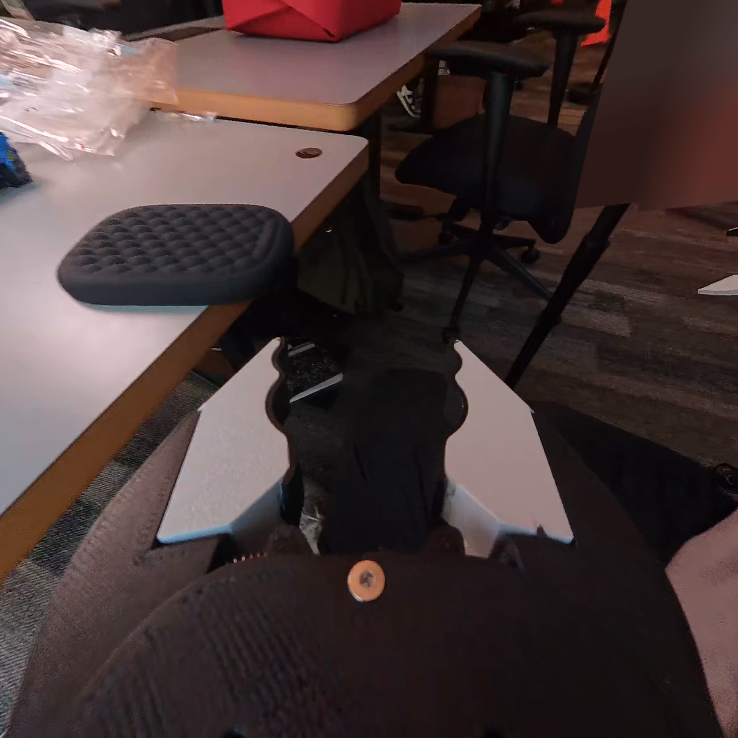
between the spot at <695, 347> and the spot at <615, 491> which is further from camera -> Between the spot at <695, 347> and the spot at <615, 491>, the more distant from the lens is the spot at <695, 347>.
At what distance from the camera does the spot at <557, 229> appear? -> The camera sees the spot at <557, 229> at a depth of 30.8 in.
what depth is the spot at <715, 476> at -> From where the picture was taken, the spot at <715, 476> is about 11.6 in away.
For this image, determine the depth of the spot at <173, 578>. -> The estimated depth of the spot at <173, 578> from the camera is 2.1 in.
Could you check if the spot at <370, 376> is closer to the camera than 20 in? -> no
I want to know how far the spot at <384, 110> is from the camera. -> Along the camera's viewing axis, the spot at <384, 110> is 104.3 in out.
